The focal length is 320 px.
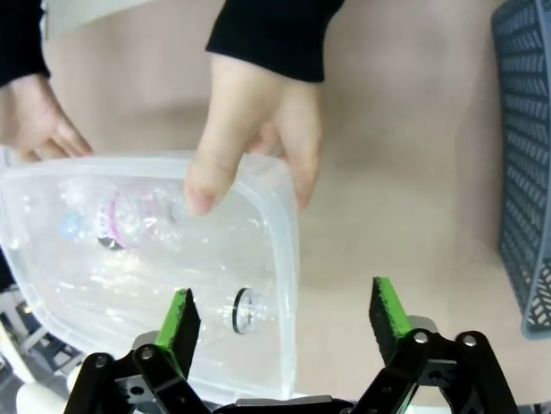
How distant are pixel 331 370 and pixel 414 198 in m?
0.295

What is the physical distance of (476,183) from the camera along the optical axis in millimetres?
295

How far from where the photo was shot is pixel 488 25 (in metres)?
0.232

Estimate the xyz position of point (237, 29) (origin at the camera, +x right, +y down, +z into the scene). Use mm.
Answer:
(-21, -100, 164)

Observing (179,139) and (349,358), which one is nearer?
(179,139)

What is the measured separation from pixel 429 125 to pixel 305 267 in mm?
219

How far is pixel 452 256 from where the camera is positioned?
331 millimetres

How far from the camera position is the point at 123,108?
1.257ft

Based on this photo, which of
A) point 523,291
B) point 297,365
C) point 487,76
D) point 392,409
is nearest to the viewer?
point 392,409

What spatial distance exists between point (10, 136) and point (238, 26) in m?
0.240

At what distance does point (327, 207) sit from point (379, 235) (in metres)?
0.067

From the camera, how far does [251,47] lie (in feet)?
0.547

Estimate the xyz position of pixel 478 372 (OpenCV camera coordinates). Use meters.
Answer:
(0.061, 0.049, 0.075)

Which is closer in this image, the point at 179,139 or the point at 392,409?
the point at 392,409

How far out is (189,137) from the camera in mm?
372

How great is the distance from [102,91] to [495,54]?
474 millimetres

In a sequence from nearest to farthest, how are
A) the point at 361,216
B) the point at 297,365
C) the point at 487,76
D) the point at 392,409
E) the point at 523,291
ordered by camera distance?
1. the point at 392,409
2. the point at 523,291
3. the point at 487,76
4. the point at 361,216
5. the point at 297,365

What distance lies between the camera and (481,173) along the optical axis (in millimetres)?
290

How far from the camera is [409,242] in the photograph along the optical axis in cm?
34.2

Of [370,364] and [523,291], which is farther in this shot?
[370,364]

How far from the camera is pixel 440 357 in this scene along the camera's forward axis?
88mm

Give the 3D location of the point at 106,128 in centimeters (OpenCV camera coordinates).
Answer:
(-23.5, -11.1, 40.2)

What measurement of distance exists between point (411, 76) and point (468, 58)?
0.210 feet
